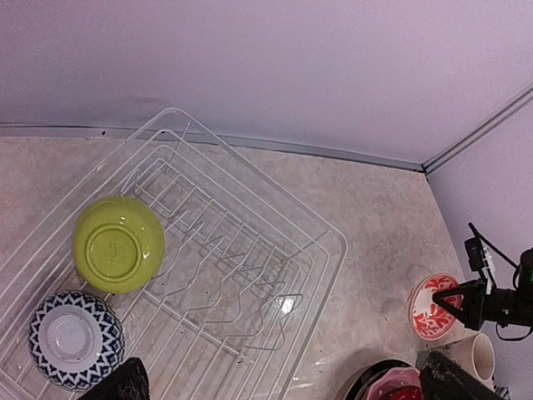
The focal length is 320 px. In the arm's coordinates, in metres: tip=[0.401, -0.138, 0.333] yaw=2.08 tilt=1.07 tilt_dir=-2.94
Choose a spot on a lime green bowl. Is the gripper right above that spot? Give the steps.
Lime green bowl: at (118, 237)
Spot straight below the gripper: (154, 380)
Gap right in the image ~ -0.067 m
Gap up in the image ~ 0.130 m
Image right, in the arm's axes = (cos(yaw), sin(yaw)) = (cos(2.08), sin(2.08)) = (-0.487, 0.873)
Image up, in the arm's axes = (-sin(yaw), cos(yaw)) = (-0.873, -0.487)
Move = gap right * image right + gap up * image up = -0.067 * (-0.487, 0.873) + 0.130 * (-0.873, -0.487) = (-0.081, -0.122) m
Goal = tip + move = (0.401, -0.138) + (-0.081, -0.122) = (0.320, -0.260) m
Distance to move = sqrt((-0.081)**2 + (-0.122)**2) = 0.146 m
Lined up (within 0.02 m)? 0.146 >= 0.02, so no
